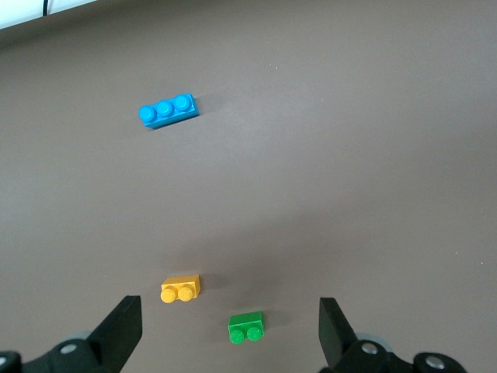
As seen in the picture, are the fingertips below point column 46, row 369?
No.
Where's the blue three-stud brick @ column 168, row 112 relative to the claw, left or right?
The blue three-stud brick @ column 168, row 112? left.
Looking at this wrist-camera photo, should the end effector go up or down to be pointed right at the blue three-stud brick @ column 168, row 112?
Looks like up.
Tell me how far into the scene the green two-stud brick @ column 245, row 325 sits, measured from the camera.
Approximately 54.7 cm.
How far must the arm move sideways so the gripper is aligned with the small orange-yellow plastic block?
It comes to 10.9 cm to the left.
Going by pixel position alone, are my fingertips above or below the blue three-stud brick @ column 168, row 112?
The fingertips appear below the blue three-stud brick @ column 168, row 112 in the shot.
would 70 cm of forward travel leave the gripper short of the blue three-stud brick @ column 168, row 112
no
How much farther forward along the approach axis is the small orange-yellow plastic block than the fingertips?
About 35.6 cm, forward only.
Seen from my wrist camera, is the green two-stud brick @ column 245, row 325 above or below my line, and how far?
I'd say 21.9 cm down.
